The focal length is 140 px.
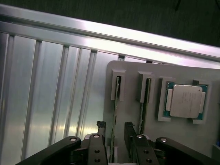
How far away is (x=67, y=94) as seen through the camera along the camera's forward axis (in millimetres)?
195

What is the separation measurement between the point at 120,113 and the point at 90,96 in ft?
0.156

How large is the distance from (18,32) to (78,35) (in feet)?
0.274

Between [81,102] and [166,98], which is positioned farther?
[81,102]

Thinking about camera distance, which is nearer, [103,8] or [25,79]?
[25,79]

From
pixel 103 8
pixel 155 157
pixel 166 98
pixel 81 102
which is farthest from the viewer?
pixel 103 8

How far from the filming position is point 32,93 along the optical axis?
0.196 meters

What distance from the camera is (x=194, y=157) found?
7.9 cm

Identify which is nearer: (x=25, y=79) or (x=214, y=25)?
(x=25, y=79)

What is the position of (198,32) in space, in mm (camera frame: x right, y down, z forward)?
(668, -384, 1002)

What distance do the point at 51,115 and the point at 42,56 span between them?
8.7 cm

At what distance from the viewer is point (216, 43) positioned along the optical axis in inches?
39.74

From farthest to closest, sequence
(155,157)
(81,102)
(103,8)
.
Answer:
(103,8) > (81,102) > (155,157)

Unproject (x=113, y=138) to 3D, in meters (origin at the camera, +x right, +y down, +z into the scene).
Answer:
(0.005, 0.072, 0.180)

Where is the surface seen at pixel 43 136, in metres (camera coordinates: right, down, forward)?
(-0.100, 0.079, 0.203)

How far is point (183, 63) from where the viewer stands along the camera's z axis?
0.618 feet

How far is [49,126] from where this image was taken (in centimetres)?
20.1

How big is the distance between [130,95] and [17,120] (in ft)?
0.565

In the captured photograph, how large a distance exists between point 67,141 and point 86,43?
0.437ft

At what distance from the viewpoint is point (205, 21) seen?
3.274ft

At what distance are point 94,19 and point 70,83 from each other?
3.053 ft

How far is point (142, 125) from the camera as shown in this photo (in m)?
0.175

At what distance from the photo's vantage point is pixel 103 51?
188 millimetres
